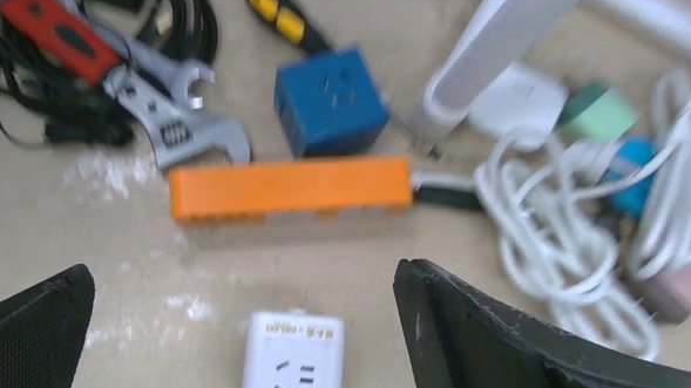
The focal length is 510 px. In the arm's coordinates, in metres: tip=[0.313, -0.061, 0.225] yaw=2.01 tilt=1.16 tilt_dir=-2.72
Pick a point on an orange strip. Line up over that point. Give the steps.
Orange strip: pixel (289, 190)
Spot straight below the gripper: (253, 309)
Error right in the picture ≈ 0.022 m
Error up in the picture ≈ 0.075 m
Picture right, in the arm's axes = (cos(yaw), sin(yaw)) = (cos(2.01), sin(2.01)) = (-0.425, 0.905)
Picture up, in the arm's axes = (-sin(yaw), cos(yaw)) = (-0.905, -0.425)
Move = error right · picture right + error up · picture up = 0.022 · (-0.425, 0.905) + 0.075 · (-0.905, -0.425) = (-0.077, -0.012) m
Target = tip + move = (0.313, -0.061) + (-0.077, -0.012) = (0.236, -0.073) m
Length of the move = √((-0.077)² + (-0.012)²) = 0.078 m
Lined up to begin with (within 0.02 m)? 0.078 ≥ 0.02, so no
